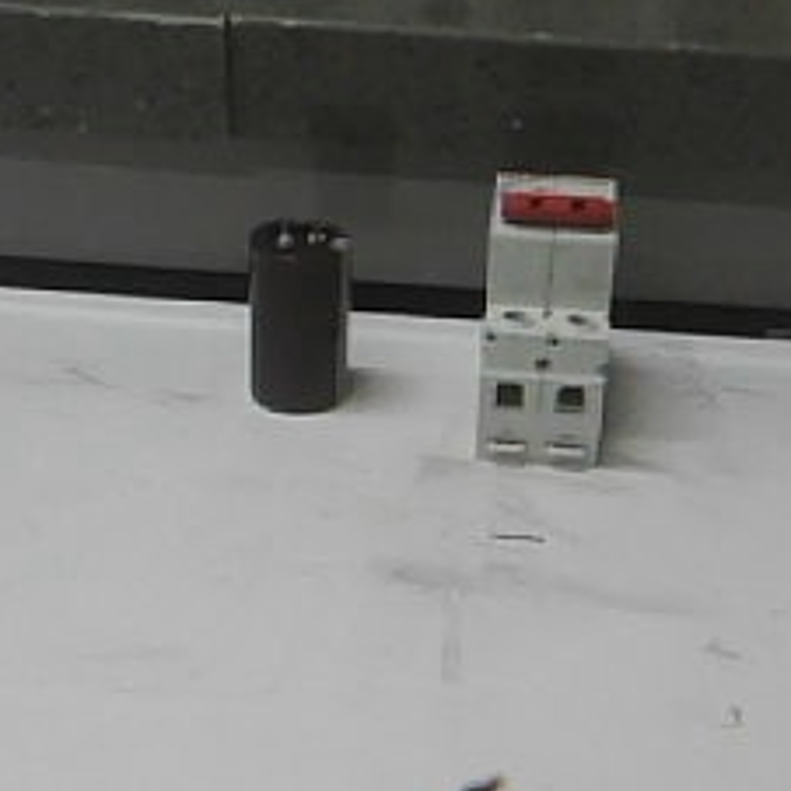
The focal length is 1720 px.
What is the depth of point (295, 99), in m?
0.542
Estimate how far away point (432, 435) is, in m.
0.512
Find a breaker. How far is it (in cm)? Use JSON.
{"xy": [547, 281], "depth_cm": 48.3}
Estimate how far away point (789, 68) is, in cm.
52.0
